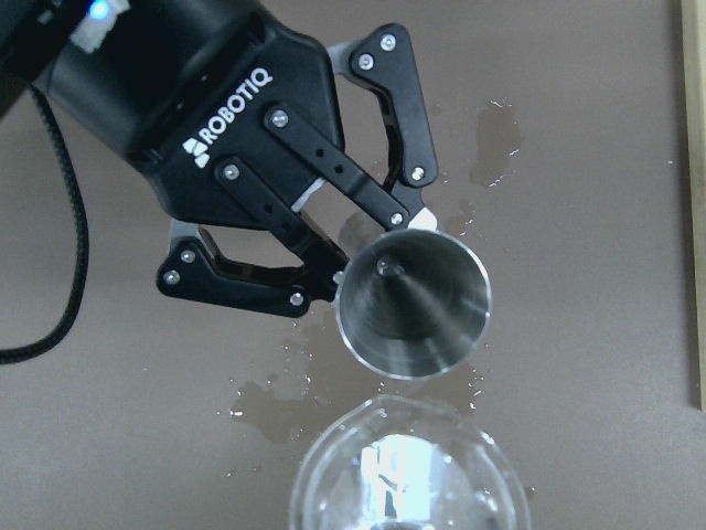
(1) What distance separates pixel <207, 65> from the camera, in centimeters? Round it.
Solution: 16 cm
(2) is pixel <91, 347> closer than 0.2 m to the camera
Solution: no
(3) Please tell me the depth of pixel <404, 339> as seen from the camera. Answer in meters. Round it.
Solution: 0.17 m
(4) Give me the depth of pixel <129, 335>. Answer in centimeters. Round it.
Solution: 38 cm
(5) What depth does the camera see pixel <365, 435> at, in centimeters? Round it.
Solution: 36 cm
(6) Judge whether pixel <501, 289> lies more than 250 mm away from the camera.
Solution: yes
